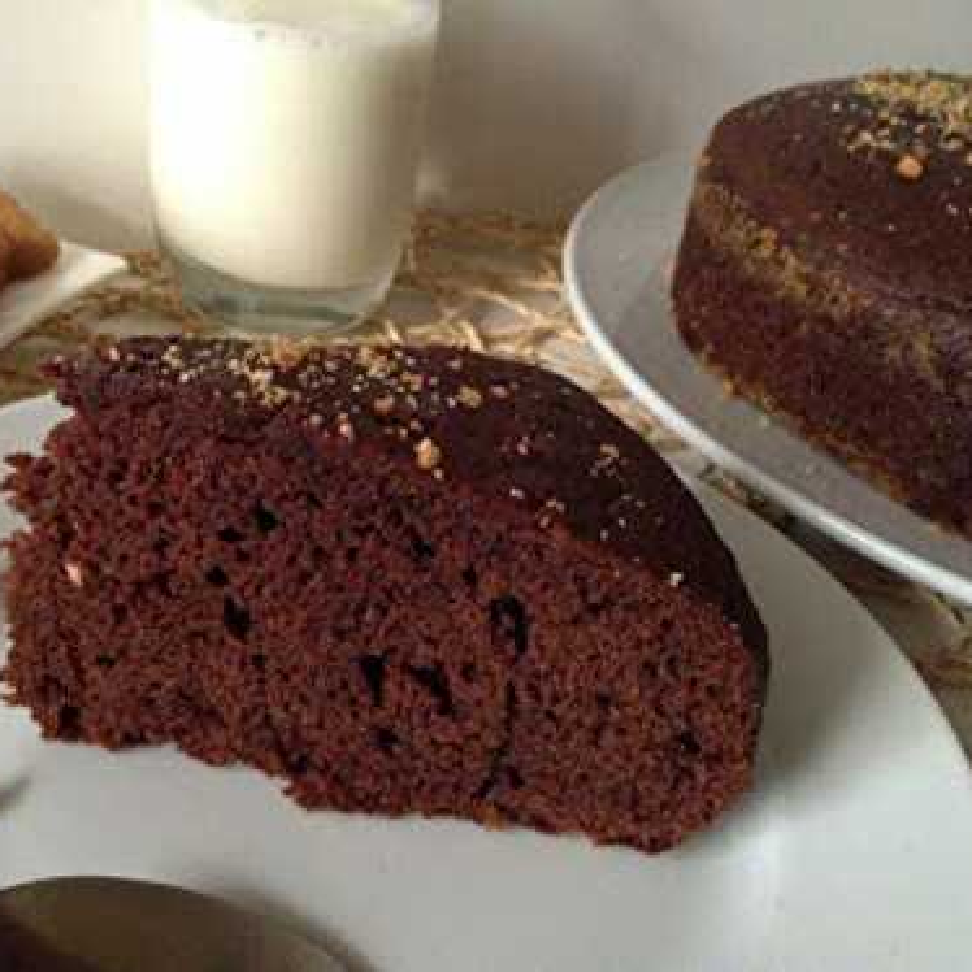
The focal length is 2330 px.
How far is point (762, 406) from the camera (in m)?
0.432
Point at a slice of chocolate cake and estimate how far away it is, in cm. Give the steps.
Position in the image: (383, 591)
Opposite edges: (9, 492), (762, 684)
Span in the image = √((762 − 9)² + (684 − 492)²) = 777 px
Physical span ≈ 11.5 cm
Depth = focal length × physical span ÷ span in the image = 2330 × 11.5 ÷ 777 = 34.5 cm
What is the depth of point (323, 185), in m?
0.444
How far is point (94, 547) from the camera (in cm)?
35.3
